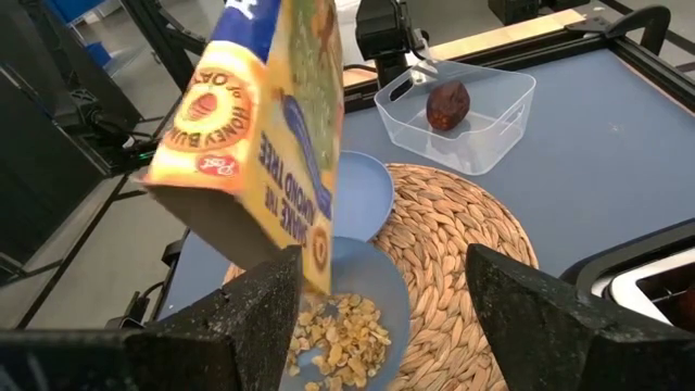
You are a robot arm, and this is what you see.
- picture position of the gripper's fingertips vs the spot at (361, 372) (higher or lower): higher
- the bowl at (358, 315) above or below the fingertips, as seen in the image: below
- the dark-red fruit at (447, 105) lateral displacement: 132 millimetres to the right
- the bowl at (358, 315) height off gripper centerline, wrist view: 176 millimetres down
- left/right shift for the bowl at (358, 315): 2 millimetres to the left
